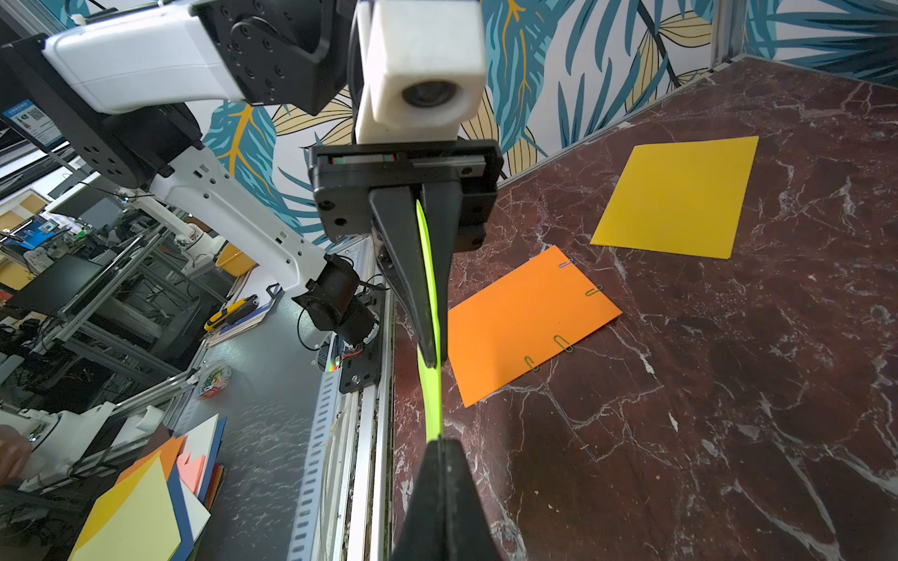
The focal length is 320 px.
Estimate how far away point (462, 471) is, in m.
0.079
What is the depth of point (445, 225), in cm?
15.0
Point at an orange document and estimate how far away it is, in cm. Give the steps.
Location: (512, 326)
Endpoints: (451, 364), (588, 279)
Apparent span = sqrt((588 - 451)^2 + (364 - 279)^2) = 161 px
True span: about 21.0 cm
Depth = focal length * true span / apparent span = 320 * 21.0 / 161 = 41.7 cm
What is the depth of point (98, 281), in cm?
173.7
